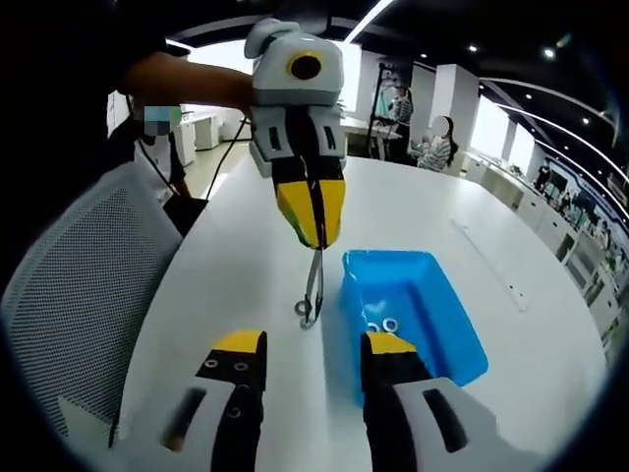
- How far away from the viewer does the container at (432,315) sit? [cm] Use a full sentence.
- The container at (432,315) lies at roughly 21.2 centimetres from the camera.
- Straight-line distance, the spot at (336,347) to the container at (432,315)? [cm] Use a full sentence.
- The actual distance between the spot at (336,347) and the container at (432,315) is close to 12.4 centimetres.
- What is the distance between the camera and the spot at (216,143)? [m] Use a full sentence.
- From where the picture was taken, the spot at (216,143) is about 3.581 metres away.
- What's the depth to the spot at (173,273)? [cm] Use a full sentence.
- The camera is separated from the spot at (173,273) by 23.4 centimetres.
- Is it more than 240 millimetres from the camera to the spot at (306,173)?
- No.
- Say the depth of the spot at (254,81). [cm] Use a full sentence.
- From the viewpoint of this photo, the spot at (254,81) is 12.6 centimetres away.
